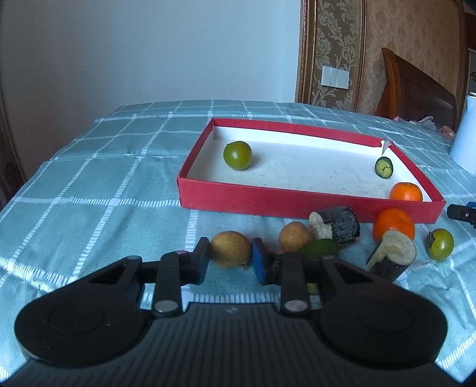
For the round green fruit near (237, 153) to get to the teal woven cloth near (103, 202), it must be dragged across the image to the left.
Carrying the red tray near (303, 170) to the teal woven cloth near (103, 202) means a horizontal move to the left in the frame.
